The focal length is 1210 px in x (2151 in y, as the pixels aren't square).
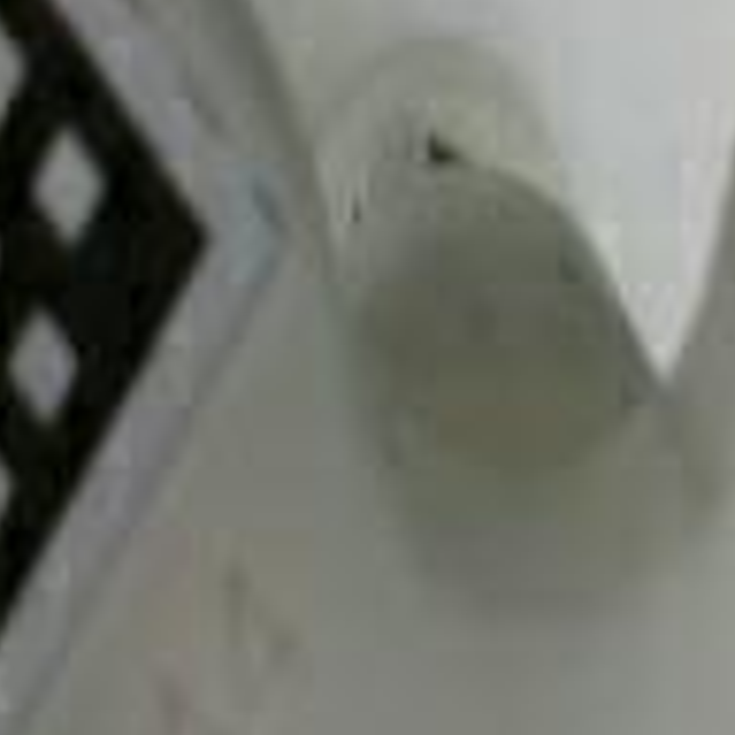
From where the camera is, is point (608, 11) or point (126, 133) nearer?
point (126, 133)

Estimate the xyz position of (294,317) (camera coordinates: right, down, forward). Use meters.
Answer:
(-0.004, -0.001, 0.064)

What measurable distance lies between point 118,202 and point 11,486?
0.42 inches

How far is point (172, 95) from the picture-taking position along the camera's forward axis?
0.06 meters

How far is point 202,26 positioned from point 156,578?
0.056ft

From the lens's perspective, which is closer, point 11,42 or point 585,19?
point 11,42

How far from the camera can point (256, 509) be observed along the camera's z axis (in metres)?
0.07

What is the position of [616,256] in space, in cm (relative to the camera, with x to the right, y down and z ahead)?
(3.9, -1.0, 18.6)

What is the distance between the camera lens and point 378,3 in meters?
0.18

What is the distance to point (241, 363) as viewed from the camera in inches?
2.52

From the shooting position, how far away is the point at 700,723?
2.74 inches

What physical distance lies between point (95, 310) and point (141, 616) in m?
0.01

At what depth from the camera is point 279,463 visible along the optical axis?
0.07 meters

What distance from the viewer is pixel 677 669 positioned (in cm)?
6.9

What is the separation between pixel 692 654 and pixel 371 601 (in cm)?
1.8

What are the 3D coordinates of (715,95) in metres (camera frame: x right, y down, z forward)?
(0.054, -0.023, 0.182)

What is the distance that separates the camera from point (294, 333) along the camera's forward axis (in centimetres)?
6.4

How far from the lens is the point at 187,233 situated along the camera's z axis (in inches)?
2.45
